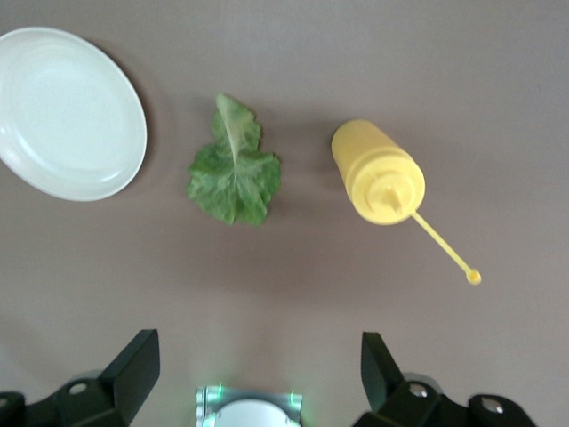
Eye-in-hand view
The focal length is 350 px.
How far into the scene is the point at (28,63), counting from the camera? 39.4 centimetres
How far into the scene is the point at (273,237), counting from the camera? 49.5 centimetres
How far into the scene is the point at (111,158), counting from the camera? 44.4 centimetres
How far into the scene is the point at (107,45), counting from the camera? 39.3 centimetres
